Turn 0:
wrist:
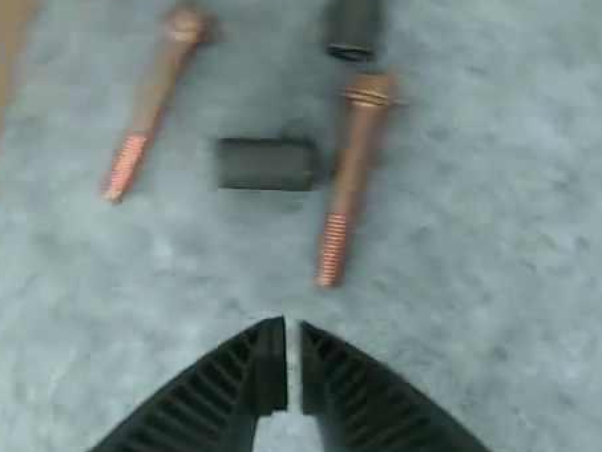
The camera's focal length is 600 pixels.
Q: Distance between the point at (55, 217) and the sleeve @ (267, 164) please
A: Around 91 millimeters
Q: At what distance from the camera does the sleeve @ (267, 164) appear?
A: Around 206 millimeters
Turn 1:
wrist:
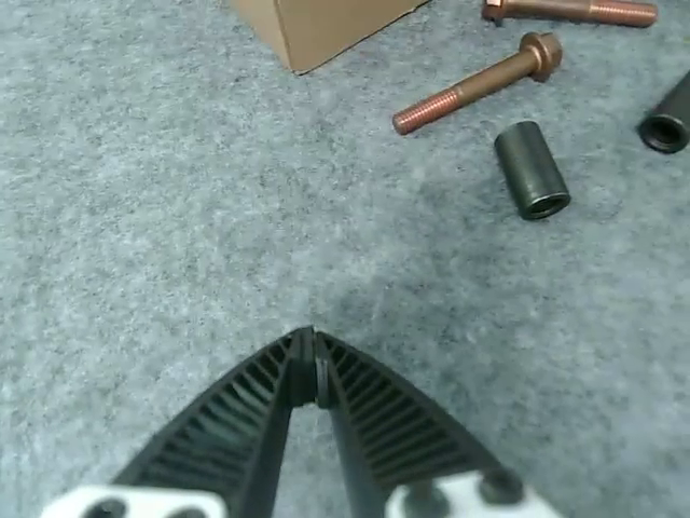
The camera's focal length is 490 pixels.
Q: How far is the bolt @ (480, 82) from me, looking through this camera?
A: Around 205 millimeters
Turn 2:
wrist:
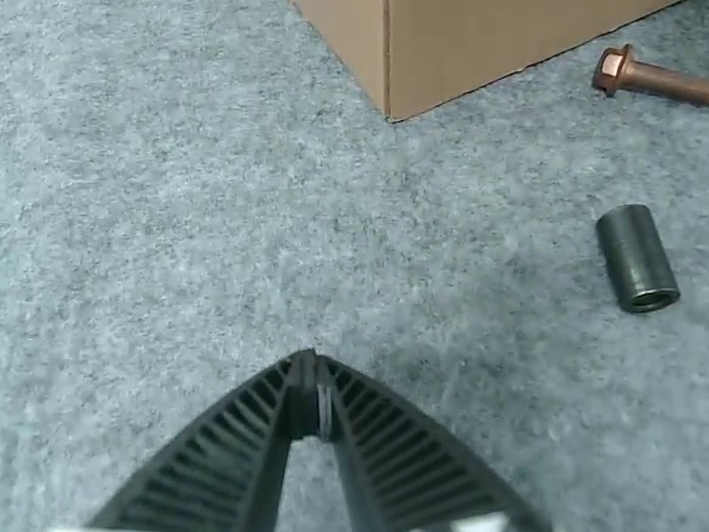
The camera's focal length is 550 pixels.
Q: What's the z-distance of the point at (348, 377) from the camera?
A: Around 121 millimeters
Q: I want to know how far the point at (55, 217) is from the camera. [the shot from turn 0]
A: Around 237 millimeters
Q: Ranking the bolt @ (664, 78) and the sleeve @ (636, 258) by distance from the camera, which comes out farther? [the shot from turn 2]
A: The bolt
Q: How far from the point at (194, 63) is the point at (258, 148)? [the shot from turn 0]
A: Around 46 millimeters
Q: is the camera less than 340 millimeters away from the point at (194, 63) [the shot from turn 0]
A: Yes
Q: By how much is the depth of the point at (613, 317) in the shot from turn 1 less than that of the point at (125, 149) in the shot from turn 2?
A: 73 millimeters
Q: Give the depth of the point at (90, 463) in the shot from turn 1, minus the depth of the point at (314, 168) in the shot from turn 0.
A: -41 millimeters
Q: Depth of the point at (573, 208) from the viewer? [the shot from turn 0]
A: Around 202 millimeters
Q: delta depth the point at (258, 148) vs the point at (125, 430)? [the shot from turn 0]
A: Around 115 millimeters
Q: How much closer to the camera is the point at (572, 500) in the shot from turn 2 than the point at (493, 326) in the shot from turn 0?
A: 45 millimeters
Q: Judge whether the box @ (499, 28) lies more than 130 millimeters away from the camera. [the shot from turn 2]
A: Yes
